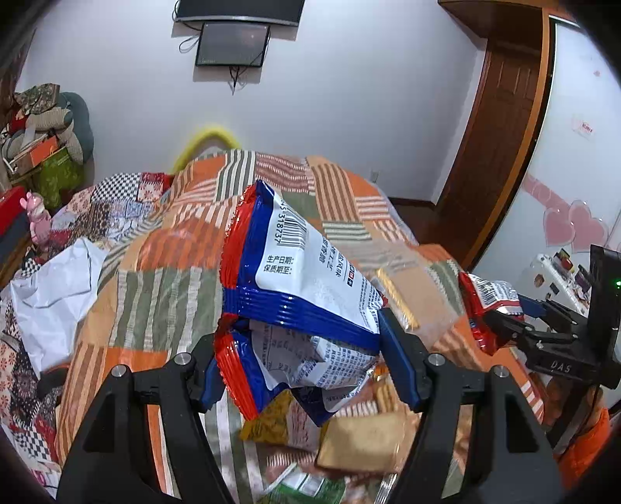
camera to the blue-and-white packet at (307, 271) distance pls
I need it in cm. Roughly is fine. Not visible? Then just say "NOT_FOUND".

8

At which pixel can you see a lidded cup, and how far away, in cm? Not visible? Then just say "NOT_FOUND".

NOT_FOUND

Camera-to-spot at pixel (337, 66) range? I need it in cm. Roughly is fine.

122

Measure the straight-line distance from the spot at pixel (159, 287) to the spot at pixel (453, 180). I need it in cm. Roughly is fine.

245

